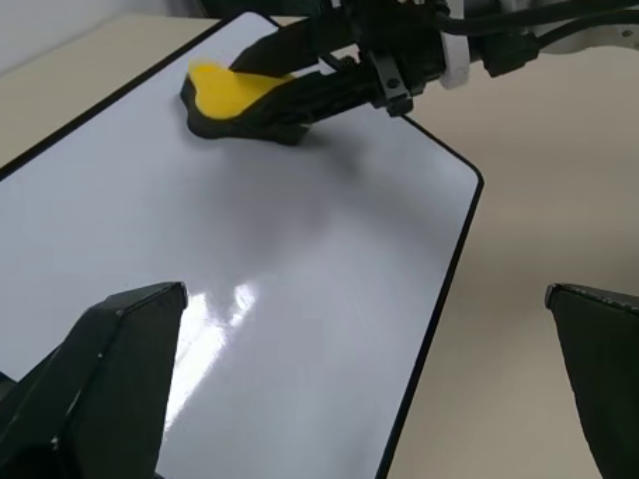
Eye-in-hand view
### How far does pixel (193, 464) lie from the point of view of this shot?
I'd estimate 7 in.

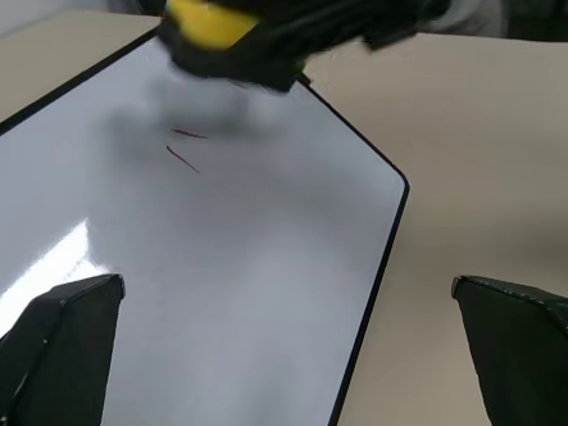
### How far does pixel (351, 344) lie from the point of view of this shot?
I'd estimate 10 in.

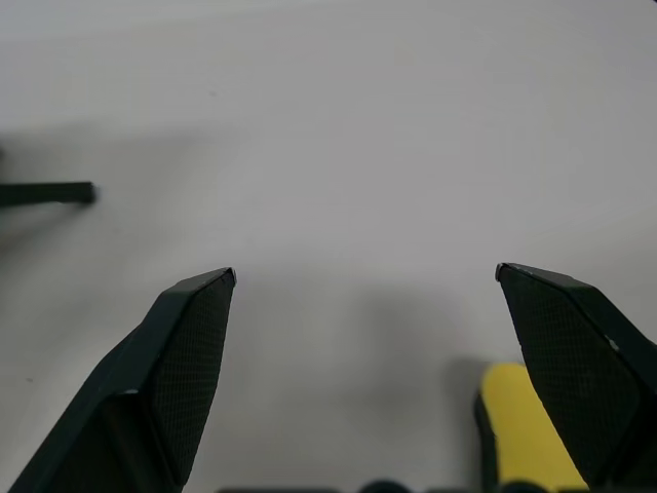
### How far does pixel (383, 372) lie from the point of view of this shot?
I'd estimate 6 in.

